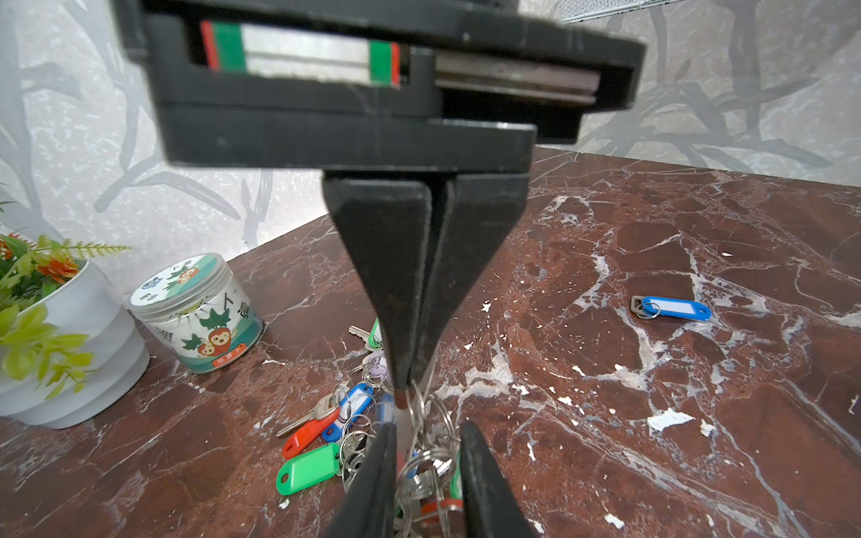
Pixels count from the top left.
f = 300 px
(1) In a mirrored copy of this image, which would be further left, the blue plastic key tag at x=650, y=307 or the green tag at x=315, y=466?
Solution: the blue plastic key tag
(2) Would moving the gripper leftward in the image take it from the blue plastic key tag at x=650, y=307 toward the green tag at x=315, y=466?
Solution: yes
